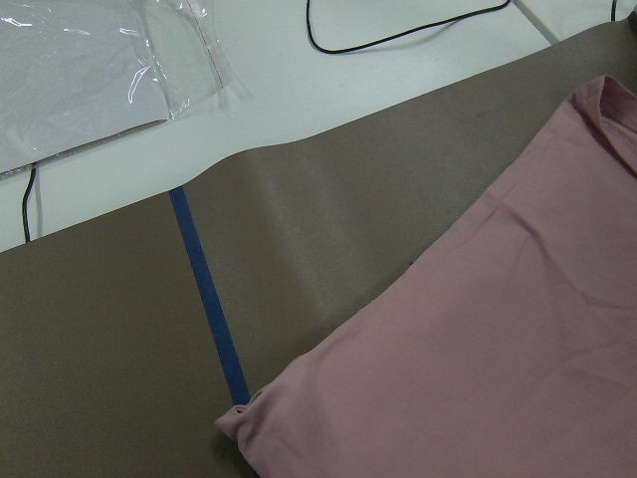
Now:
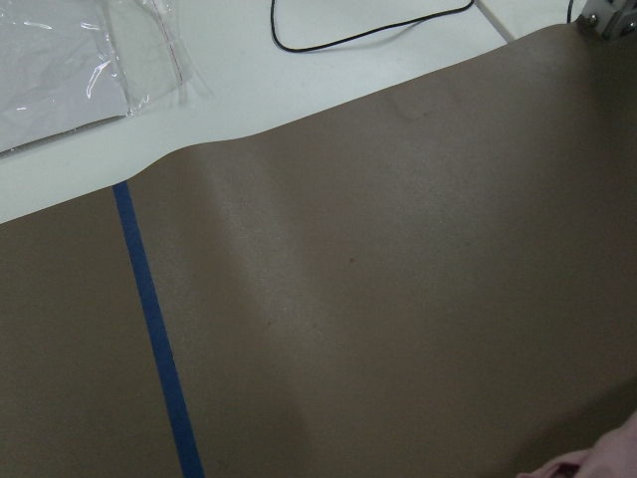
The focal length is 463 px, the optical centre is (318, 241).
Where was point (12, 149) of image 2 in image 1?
[57, 155]
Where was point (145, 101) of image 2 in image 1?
[186, 105]
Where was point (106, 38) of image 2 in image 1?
[146, 43]
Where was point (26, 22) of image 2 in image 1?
[65, 28]
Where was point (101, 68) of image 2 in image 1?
[141, 73]
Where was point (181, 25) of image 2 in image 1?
[218, 29]
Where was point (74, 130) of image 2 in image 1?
[117, 135]
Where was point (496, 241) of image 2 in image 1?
[557, 243]
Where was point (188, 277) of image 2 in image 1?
[249, 281]
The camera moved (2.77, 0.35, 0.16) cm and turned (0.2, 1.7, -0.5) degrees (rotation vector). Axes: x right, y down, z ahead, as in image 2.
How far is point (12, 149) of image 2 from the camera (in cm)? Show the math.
In image 1: (57, 155)
Lens distortion: small
With the camera's turn undone = (57, 155) rotated by (-0.2, -1.7, 0.5) degrees = (40, 153)
Disparity in x = 40 - 12 = 28 px
Pixels from centre = 40 - 318 = -278 px
Depth = (focal length · move right - pixels from centre · move ahead) / disparity = (463 · 2.77 - (-278) · 0.16) / 28 = (1282.51 - (-44.48)) / 28 = 1326.99 / 28 = 47.4 cm
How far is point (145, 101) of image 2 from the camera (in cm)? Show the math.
In image 1: (186, 105)
Lens distortion: small
With the camera's turn undone = (186, 105) rotated by (-0.2, -1.7, 0.5) degrees = (172, 104)
Disparity in x = 172 - 145 = 27 px
Pixels from centre = 172 - 318 = -146 px
Depth = (focal length · move right - pixels from centre · move ahead) / disparity = (463 · 2.77 - (-146) · 0.16) / 27 = (1282.51 - (-23.36)) / 27 = 1305.87 / 27 = 48.4 cm
